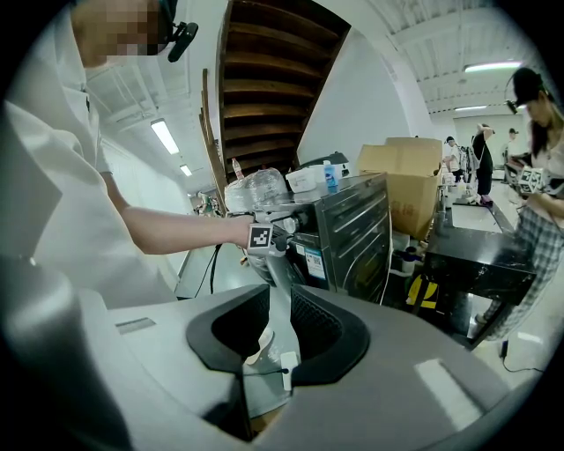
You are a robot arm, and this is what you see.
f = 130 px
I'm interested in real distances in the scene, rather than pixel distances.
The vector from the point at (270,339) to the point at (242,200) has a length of 44.5 inches.
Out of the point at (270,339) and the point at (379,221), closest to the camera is the point at (379,221).
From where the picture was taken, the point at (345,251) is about 16.2 inches away.
